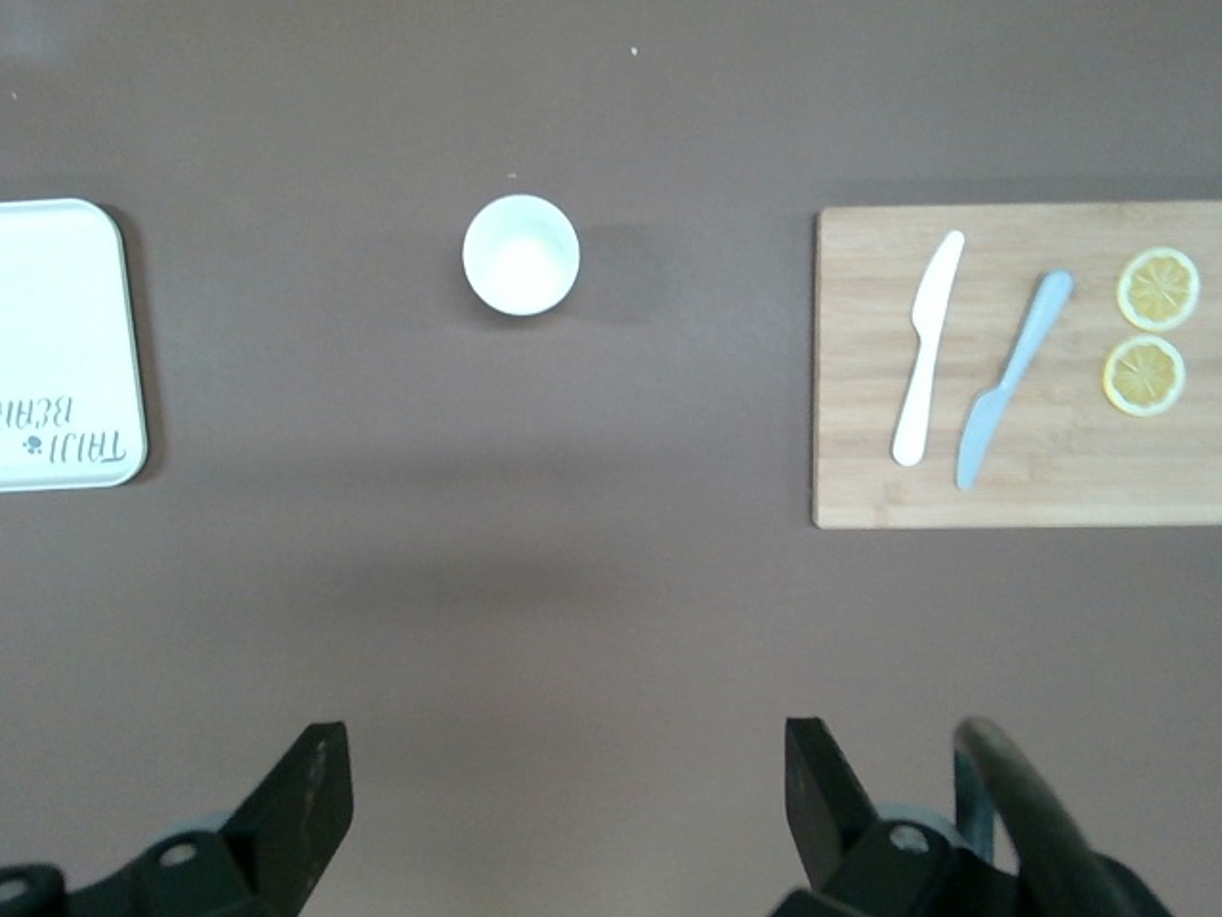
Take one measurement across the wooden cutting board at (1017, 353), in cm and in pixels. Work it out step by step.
True size ≈ 23.6 cm
Endpoints: (1015, 204), (1020, 523)
Size in the image = √((1020 − 1015)² + (523 − 204)²) = 319 px
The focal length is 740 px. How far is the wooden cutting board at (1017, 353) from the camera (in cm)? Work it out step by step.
Distance from the camera = focal length × true size / size in the image = 740 × 23.6 / 319 = 54.7 cm
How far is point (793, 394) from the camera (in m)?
0.56
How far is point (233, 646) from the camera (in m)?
0.60
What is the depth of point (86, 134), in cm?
55.9
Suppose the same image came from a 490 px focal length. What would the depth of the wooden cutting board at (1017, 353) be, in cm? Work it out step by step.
Distance from the camera = focal length × true size / size in the image = 490 × 23.6 / 319 = 36.3 cm
